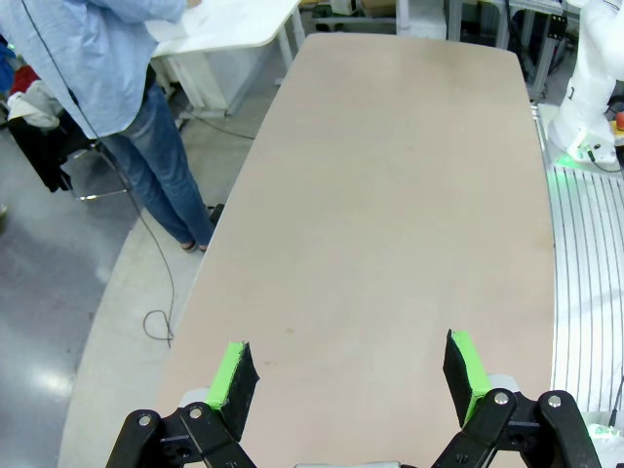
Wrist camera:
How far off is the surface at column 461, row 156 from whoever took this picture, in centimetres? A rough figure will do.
It's 63 centimetres away.
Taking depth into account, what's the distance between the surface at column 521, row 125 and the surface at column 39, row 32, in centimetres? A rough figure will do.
It's about 122 centimetres.
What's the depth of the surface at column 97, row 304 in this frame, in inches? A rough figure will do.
Roughly 68 inches.
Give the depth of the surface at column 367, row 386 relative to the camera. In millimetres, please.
The surface at column 367, row 386 sits about 470 millimetres away.
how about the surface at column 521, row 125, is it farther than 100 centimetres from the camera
Nope.
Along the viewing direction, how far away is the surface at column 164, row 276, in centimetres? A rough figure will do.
That's 173 centimetres.
